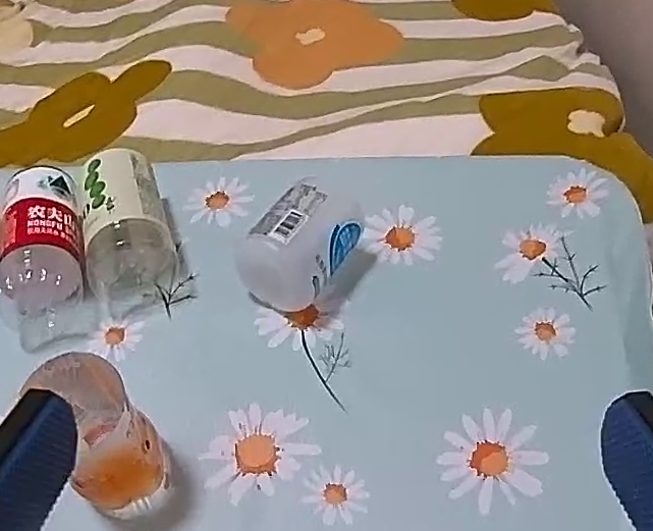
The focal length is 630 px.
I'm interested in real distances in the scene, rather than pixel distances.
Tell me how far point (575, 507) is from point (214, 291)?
0.28 meters

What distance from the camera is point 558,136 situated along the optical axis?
0.63 m

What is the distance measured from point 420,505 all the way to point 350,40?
0.83m

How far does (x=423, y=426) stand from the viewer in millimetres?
363

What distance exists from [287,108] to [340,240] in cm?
51.5

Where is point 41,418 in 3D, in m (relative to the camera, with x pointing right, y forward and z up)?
(-0.049, 0.099, -0.027)

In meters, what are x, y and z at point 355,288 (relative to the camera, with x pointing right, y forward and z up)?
(0.020, 0.433, -0.016)

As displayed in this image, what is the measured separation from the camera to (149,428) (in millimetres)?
328

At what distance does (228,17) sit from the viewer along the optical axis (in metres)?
1.00

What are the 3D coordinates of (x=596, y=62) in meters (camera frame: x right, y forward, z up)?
(0.435, 0.902, 0.320)

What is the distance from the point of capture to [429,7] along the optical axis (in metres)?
1.05

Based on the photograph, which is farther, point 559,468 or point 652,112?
point 652,112

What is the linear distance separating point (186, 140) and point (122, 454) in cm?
57.9

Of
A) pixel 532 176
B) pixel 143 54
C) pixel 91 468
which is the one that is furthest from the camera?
pixel 143 54

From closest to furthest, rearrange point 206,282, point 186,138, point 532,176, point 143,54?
point 206,282 < point 532,176 < point 186,138 < point 143,54

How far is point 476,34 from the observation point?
97.0 centimetres

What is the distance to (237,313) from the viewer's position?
1.393 feet

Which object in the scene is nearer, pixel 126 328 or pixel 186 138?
pixel 126 328

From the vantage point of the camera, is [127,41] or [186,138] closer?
[186,138]

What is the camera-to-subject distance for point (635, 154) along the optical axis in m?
0.62

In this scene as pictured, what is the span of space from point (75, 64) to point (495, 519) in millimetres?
1011

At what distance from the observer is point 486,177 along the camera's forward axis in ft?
1.65

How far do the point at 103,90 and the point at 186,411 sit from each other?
71.4 cm
